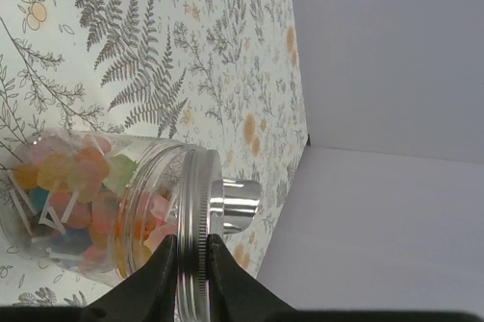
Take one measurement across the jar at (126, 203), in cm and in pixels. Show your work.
True size ≈ 8.5 cm
Edges: (94, 279), (154, 138)
Apparent size = sqrt((154 - 94)^2 + (279 - 138)^2) = 153 px
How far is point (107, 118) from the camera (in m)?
0.272
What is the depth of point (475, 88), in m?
0.597
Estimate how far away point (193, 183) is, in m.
0.142
